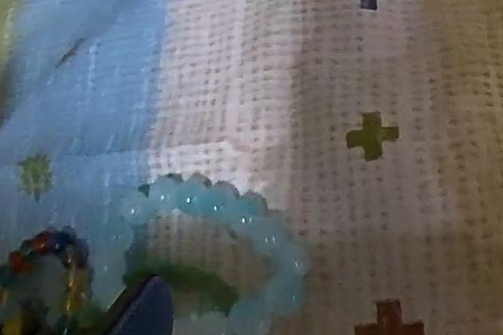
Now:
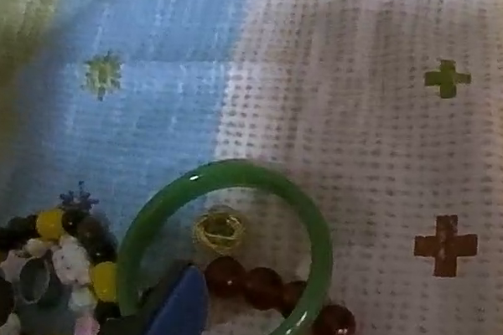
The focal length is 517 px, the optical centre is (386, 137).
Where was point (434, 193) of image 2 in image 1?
[371, 274]
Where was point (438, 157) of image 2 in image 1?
[371, 231]
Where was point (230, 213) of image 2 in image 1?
hidden
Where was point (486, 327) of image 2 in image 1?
out of view
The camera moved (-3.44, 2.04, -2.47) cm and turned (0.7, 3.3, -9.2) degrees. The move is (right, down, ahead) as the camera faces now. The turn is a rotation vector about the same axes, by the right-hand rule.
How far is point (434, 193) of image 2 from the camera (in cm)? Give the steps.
In image 1: (371, 274)
Lens distortion: small
Without the rotation = (371, 274) rotated by (-0.7, -3.3, 9.2) degrees = (319, 275)
Parallax in x = 319 - 434 = -115 px
Pixels from centre = 319 - 386 = -67 px
Depth = (focal length * move right - pixels from centre * move ahead) / parallax = (517 * (-3.44) - (-67) * (-2.47)) / (-115) = (-1778.48 - 165.49) / (-115) = -1943.97 / (-115) = 16.9 cm
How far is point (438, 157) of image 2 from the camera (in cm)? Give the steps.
In image 1: (371, 231)
Lens distortion: small
Without the rotation = (371, 231) rotated by (-0.7, -3.3, 9.2) degrees = (326, 232)
Parallax in x = 326 - 438 = -112 px
Pixels from centre = 326 - 386 = -60 px
Depth = (focal length * move right - pixels from centre * move ahead) / parallax = (517 * (-3.44) - (-60) * (-2.47)) / (-112) = (-1778.48 - 148.2) / (-112) = -1926.68 / (-112) = 17.2 cm
